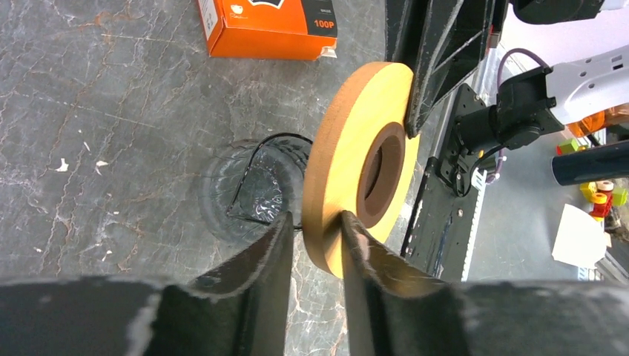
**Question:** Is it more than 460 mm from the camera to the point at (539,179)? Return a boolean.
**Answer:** True

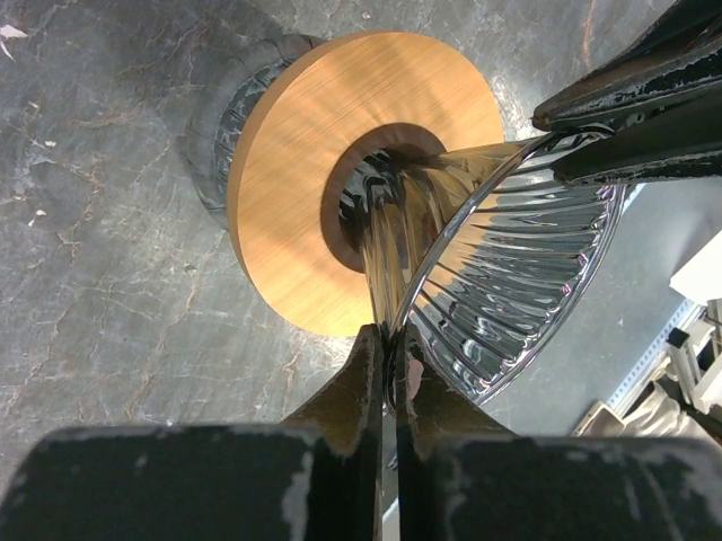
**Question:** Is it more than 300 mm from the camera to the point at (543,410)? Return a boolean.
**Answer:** True

